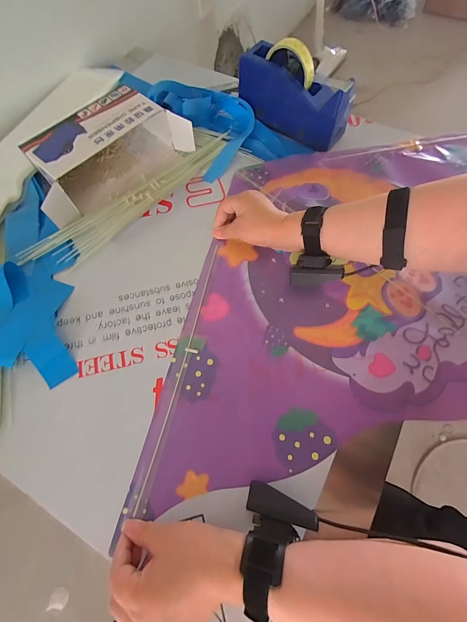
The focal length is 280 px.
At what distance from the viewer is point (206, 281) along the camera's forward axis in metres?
0.428

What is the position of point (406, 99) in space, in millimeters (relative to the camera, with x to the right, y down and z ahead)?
(789, -968, 1300)

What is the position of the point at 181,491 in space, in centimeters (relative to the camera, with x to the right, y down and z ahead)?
(-5.8, 20.0, 31.5)

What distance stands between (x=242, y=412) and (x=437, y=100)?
1.729m

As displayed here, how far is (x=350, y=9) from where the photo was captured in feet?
4.554

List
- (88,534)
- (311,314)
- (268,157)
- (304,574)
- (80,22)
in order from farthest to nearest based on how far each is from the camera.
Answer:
(80,22) > (268,157) > (311,314) > (88,534) > (304,574)

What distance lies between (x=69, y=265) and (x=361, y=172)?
19.98 inches

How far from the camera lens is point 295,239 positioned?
37.8cm

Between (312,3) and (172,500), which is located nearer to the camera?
(172,500)

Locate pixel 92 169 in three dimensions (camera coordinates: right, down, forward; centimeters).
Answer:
(-25.2, -25.3, 51.1)

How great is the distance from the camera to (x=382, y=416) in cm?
34.1

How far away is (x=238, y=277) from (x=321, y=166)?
265 millimetres

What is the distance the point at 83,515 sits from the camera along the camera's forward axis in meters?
0.306

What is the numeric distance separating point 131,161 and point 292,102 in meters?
0.299

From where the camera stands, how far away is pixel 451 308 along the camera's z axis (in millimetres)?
389

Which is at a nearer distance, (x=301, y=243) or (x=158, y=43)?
(x=301, y=243)

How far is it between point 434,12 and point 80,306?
215.4 centimetres

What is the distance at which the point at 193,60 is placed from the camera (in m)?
1.041

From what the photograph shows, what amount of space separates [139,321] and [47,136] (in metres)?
0.326

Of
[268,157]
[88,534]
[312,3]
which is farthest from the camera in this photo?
[312,3]

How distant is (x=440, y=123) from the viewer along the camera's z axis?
1371 millimetres

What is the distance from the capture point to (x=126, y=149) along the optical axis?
20.70 inches

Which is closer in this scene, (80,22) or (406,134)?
(406,134)
